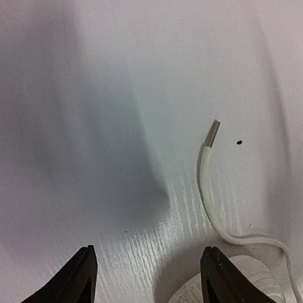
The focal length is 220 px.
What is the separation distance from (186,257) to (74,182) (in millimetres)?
90

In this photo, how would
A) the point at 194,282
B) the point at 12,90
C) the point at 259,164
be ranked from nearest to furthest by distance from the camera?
the point at 12,90 < the point at 194,282 < the point at 259,164

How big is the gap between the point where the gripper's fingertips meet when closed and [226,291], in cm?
4.1

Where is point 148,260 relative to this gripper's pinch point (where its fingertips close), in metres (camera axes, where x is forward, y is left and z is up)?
(0.034, 0.002, -0.021)

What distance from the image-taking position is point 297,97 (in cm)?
15.8

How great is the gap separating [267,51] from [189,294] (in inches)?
7.52

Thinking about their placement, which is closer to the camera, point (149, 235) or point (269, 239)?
point (149, 235)

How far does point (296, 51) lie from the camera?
0.157 meters

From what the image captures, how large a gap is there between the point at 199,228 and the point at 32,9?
0.179m

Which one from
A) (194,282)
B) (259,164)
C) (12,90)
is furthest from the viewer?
(259,164)

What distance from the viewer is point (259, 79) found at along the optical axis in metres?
0.144

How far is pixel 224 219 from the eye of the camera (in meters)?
0.142

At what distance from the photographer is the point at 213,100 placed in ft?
0.438

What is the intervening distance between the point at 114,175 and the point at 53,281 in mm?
68

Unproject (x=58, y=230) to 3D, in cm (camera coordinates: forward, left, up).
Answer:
(11.2, 5.4, -4.7)

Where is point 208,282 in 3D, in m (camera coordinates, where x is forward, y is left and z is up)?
(0.086, -0.027, -0.062)

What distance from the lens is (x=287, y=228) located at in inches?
6.45

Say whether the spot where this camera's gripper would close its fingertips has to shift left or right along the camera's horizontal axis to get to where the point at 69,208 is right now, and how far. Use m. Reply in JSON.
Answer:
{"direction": "left", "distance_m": 0.047}

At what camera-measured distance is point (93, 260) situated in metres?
0.091

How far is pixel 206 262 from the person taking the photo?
9.0 cm

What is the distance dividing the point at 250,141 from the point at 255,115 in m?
0.020

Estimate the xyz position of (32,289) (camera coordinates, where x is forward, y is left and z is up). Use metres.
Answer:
(0.108, 0.079, -0.092)

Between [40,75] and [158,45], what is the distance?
0.238ft

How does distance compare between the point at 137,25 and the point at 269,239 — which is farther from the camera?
the point at 269,239

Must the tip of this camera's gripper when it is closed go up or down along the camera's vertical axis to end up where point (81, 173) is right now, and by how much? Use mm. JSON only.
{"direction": "up", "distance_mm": 38}

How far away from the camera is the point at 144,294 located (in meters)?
0.130

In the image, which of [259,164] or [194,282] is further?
[259,164]
